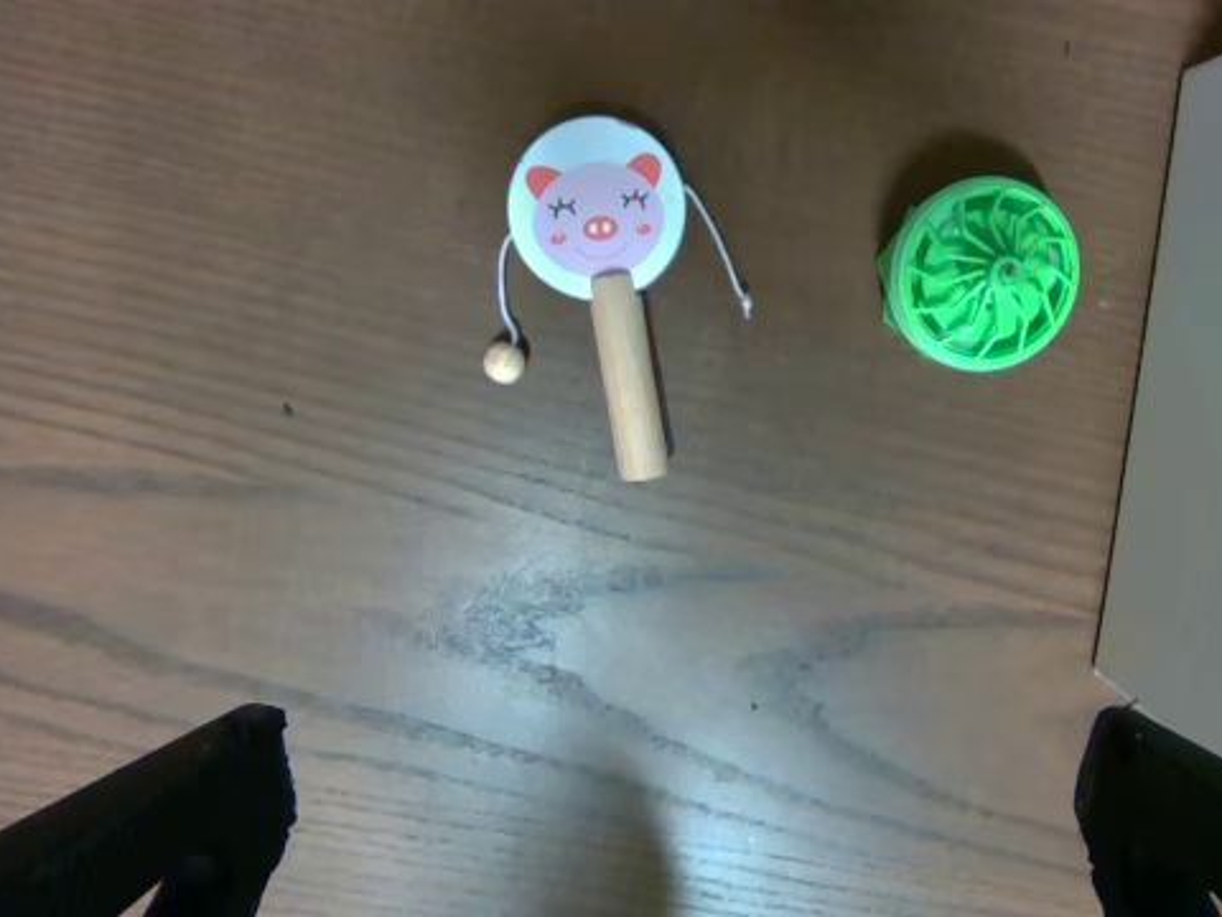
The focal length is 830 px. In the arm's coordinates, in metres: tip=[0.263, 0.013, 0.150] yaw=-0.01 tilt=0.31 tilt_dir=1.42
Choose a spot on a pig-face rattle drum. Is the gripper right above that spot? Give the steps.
Pig-face rattle drum: pixel (596, 217)
Going straight down, the gripper lands at: (646, 489)
Offset right in the image ≈ -0.015 m
Offset up in the image ≈ 0.079 m
Image right, in the arm's axes = (cos(yaw), sin(yaw)) = (cos(-0.01), sin(-0.01)) = (1.000, -0.010)
Image up, in the arm's axes = (-sin(yaw), cos(yaw)) = (0.010, 1.000)
Move = offset right × image right + offset up × image up = -0.015 × (1.000, -0.010) + 0.079 × (0.010, 1.000) = (-0.014, 0.079) m
New position = tip + move = (0.263, 0.013) + (-0.014, 0.079) = (0.249, 0.092) m
Length of the move = √((-0.014)² + 0.079²) = 0.080 m
Lined up (within 0.02 m)? 0.080 ≥ 0.02, so no
